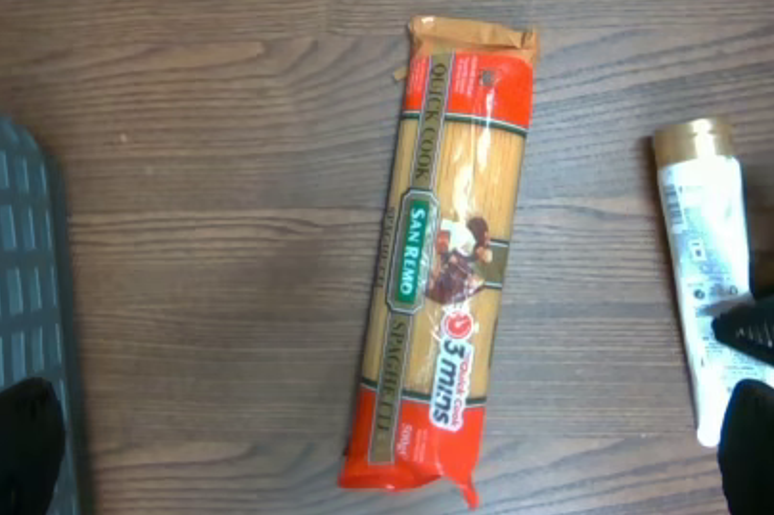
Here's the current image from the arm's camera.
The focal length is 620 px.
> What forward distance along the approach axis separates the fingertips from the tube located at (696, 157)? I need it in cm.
29
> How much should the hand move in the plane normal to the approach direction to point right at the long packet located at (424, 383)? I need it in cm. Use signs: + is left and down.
[-3, 21]
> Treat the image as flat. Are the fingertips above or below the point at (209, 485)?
above
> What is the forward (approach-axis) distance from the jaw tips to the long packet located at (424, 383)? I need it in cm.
23
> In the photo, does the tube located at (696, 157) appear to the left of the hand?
no
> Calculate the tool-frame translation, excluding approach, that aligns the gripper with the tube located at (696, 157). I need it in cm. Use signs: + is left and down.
[-20, 8]
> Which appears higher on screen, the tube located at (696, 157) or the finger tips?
the tube located at (696, 157)
